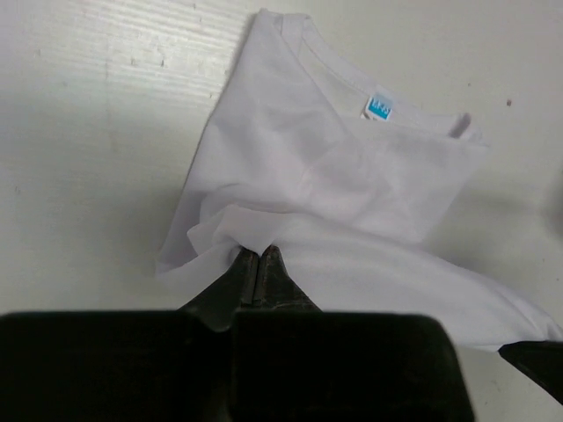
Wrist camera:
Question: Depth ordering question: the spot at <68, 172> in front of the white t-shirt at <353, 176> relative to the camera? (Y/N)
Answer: Y.

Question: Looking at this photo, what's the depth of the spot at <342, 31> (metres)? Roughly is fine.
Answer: About 0.25 m.

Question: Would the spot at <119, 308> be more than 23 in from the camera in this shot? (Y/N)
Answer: N.

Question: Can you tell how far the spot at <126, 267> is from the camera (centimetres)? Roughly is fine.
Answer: About 25 cm.

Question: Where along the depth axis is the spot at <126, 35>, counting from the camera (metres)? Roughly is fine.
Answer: About 0.21 m.

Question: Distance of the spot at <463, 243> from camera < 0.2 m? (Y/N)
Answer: N.

